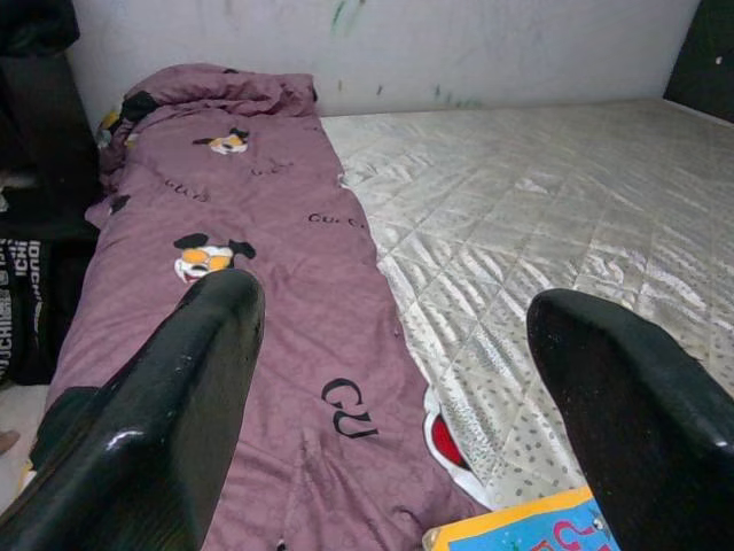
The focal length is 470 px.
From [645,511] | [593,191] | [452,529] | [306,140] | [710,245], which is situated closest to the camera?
[645,511]

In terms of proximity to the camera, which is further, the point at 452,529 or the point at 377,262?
the point at 377,262

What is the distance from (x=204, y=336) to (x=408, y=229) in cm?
80.4

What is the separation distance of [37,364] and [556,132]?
1449 millimetres

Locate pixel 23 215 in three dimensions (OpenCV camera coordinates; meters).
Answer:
(-0.738, -0.123, 0.975)

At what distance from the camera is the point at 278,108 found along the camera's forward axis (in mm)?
1246

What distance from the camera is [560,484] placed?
46.3 cm

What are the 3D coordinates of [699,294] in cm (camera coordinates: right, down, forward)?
(51.7, 3.3, 72.1)

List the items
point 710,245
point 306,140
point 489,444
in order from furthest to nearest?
1. point 306,140
2. point 710,245
3. point 489,444

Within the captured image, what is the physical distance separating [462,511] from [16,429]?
1.013m

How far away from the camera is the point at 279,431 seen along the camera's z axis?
467 mm

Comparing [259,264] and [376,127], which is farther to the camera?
[376,127]

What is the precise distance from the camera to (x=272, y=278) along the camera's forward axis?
688 millimetres

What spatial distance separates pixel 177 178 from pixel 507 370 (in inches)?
28.83

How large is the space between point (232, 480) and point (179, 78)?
1093 mm

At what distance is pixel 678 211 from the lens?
3.120 feet

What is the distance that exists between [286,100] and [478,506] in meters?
1.116

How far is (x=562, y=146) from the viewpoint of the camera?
124.1 cm

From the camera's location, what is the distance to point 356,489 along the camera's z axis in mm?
385

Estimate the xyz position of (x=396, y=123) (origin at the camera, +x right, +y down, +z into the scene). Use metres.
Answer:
(0.075, -0.438, 1.346)

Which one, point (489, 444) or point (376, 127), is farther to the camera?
point (376, 127)

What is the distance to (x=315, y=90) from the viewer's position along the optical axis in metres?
1.353

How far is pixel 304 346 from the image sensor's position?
1.859 feet
